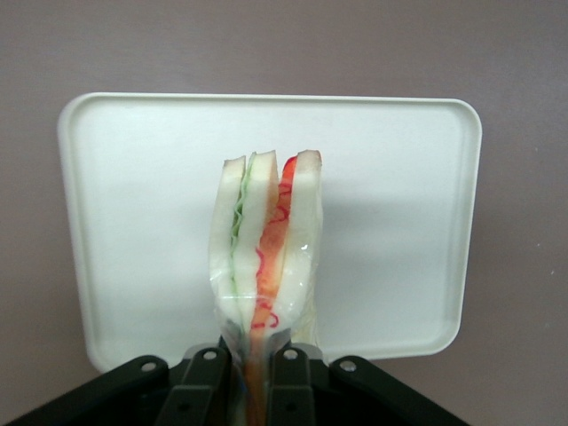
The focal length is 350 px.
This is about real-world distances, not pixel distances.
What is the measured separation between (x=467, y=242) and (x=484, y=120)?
0.403ft

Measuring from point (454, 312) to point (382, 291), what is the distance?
0.288 feet

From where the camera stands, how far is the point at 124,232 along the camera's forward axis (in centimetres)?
31.5

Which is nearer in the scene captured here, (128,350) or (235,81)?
(235,81)

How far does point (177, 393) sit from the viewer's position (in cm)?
9.1

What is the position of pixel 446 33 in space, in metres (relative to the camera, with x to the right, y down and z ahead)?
(0.147, -0.169, 0.314)

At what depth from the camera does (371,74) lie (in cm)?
31.3

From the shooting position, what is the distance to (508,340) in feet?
1.277

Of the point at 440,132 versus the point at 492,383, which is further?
the point at 492,383

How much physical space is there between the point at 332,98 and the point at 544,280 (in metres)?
0.310

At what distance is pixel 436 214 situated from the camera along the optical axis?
1.137ft

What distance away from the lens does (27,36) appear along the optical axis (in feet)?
0.907

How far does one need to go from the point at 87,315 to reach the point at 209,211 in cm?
15.5

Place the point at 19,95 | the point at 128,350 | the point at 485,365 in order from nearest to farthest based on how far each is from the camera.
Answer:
1. the point at 19,95
2. the point at 128,350
3. the point at 485,365

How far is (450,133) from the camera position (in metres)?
0.332

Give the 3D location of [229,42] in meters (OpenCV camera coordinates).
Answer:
(-0.049, -0.151, 0.295)

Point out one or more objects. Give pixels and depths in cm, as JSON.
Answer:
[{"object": "sandwich", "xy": [266, 257], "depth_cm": 13.5}, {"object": "tray", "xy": [134, 222], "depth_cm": 31.4}]

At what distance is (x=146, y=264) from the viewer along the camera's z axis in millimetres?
323
